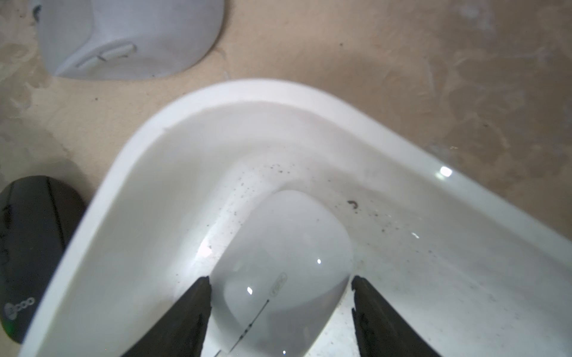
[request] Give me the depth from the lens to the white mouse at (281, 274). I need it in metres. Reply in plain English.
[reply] The estimated depth of the white mouse at (281, 274) from the camera is 0.092 meters.
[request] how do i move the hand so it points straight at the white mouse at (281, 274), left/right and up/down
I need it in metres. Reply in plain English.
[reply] The horizontal and vertical correction to target the white mouse at (281, 274) is 0.001 meters to the left and 0.010 meters up.
